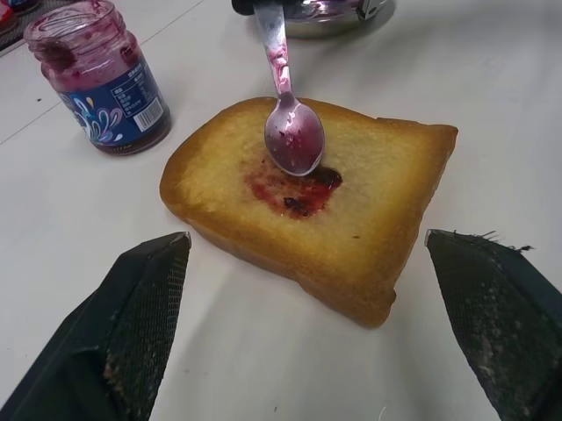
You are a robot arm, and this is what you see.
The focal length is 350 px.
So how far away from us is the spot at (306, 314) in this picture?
0.145 m
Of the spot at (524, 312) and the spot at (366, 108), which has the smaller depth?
the spot at (524, 312)
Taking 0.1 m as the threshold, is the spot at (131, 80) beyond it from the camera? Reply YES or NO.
YES
